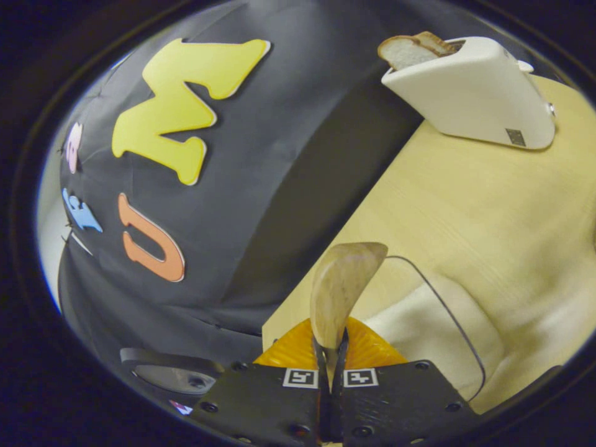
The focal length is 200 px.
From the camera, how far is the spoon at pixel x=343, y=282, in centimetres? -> 8.9 cm
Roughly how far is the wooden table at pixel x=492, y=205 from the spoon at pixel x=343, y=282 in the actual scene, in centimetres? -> 23.8 cm
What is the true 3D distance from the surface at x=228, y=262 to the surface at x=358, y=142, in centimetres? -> 44.8 cm
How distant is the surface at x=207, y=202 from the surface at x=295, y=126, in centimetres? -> 24.8 cm
